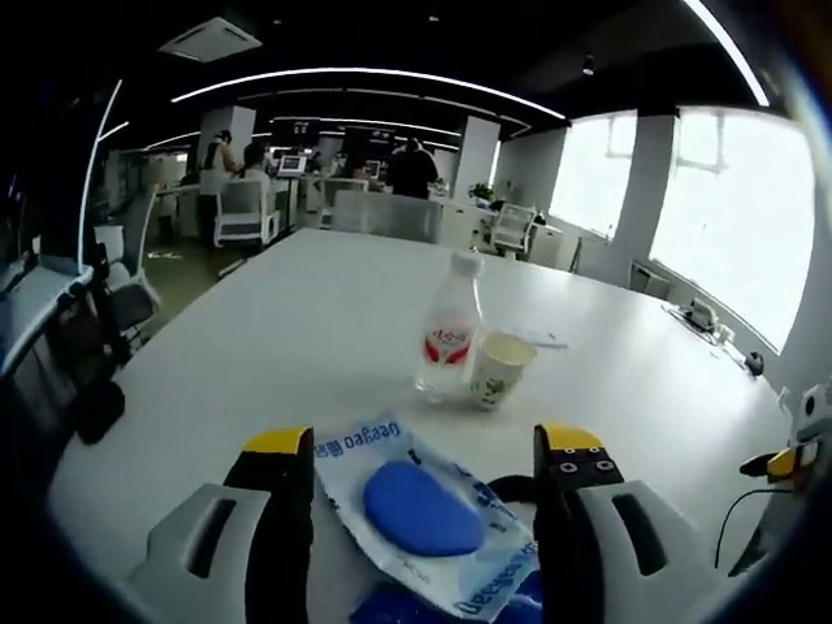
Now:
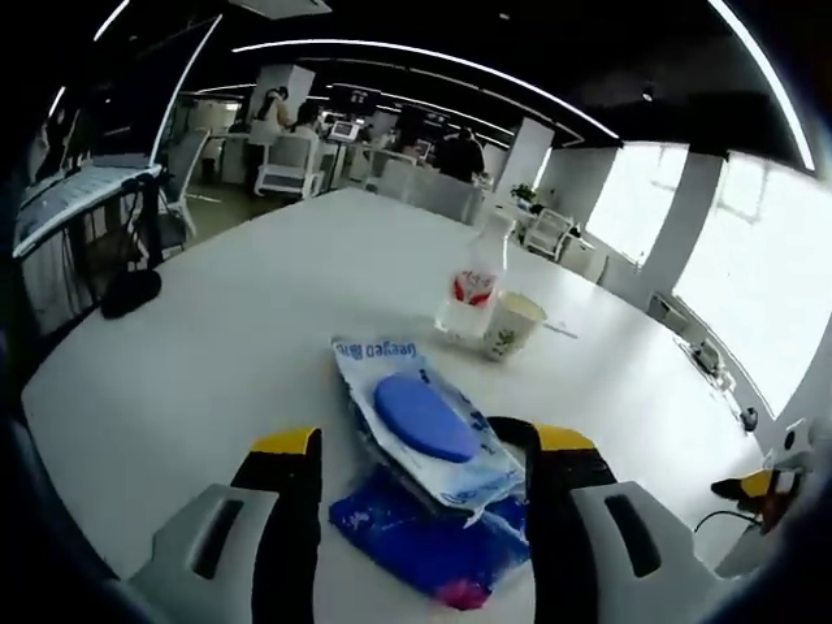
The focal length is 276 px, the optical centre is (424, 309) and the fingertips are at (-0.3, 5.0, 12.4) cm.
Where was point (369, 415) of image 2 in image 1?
[362, 532]
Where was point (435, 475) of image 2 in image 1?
[446, 583]
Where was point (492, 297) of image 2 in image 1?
[471, 349]
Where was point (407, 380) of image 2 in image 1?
[397, 468]
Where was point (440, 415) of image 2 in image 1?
[438, 502]
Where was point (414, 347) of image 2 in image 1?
[396, 425]
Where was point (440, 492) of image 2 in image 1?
[453, 603]
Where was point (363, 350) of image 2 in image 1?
[341, 444]
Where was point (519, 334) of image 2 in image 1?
[509, 383]
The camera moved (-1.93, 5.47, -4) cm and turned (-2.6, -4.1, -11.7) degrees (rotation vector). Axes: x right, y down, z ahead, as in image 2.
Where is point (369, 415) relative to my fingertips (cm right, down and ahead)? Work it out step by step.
Same point in image 1: (362, 532)
Lens distortion: too large to triangulate
Depth by eye ~ 18.1 cm
Right of the camera ~ -3.8 cm
Down from the camera ~ 7.4 cm
Offset = (right, down, depth) - fingertips = (-3.8, 7.4, 18.1) - (-0.3, 5.0, 12.4) = (-3.5, 2.4, 5.7) cm
If I closed now, would that point be between the fingertips? no
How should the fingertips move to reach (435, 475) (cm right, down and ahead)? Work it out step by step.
Same point in image 1: (446, 583)
Lens distortion: too large to triangulate
Depth by eye ~ 15.1 cm
Right of the camera ~ 0.7 cm
Down from the camera ~ 10.4 cm
Offset = (right, down, depth) - fingertips = (0.7, 10.4, 15.1) - (-0.3, 5.0, 12.4) = (1.0, 5.4, 2.7) cm
If I closed now, would that point be between the fingertips? no
